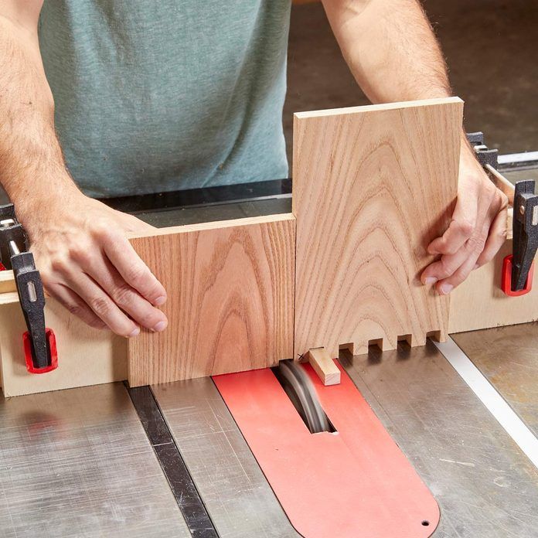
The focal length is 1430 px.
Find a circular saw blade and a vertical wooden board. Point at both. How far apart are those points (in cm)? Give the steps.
Circular saw blade: pixel (303, 396), depth ~ 121.2 cm
Vertical wooden board: pixel (372, 220), depth ~ 121.6 cm
Difference across the image ~ 16.0 cm
Depth difference = 121.6 - 121.2 = 0.4 cm
Distance = sqrt(difference across the image**2 + depth difference**2) = sqrt(16.0**2 + 0.4**2) = 16.0 cm
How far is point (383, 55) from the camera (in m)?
1.48
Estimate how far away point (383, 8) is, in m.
1.51
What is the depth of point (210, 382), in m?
1.23
